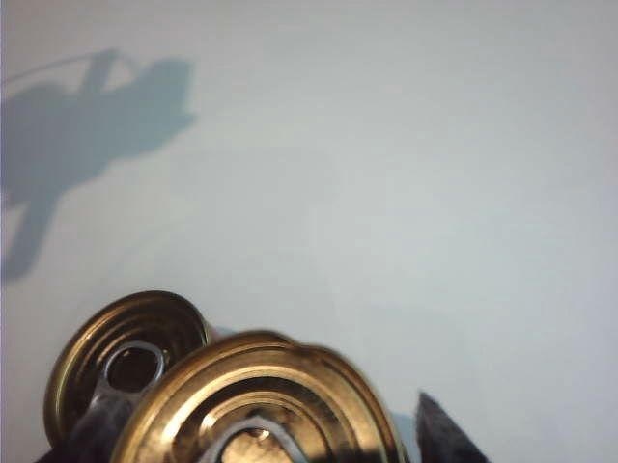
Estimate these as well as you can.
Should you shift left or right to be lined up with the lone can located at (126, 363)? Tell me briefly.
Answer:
Left, judging by the image.
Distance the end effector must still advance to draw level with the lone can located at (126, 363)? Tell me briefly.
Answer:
Roughly 3.1 centimetres ahead of the tips.
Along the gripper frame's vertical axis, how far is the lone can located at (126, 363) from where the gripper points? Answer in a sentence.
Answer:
You'd move 2.4 centimetres down.
